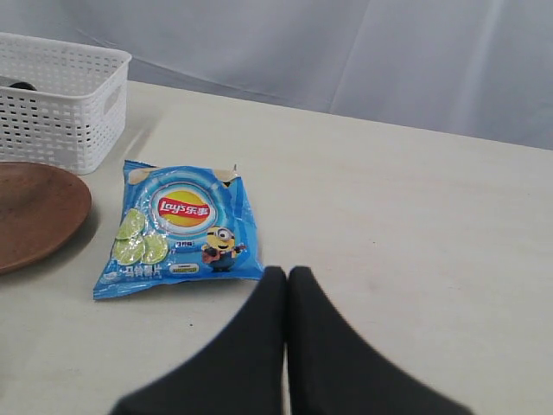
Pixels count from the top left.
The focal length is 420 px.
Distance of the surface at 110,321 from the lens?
0.314 metres
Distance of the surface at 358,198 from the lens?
0.497 metres
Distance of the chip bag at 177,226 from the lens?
0.351 metres
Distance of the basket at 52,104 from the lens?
0.399 metres
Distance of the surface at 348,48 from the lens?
0.703 metres
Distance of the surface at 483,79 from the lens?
0.727 metres
